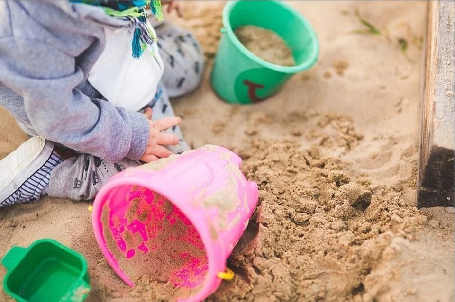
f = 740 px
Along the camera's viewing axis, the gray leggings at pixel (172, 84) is 118.4 cm out.
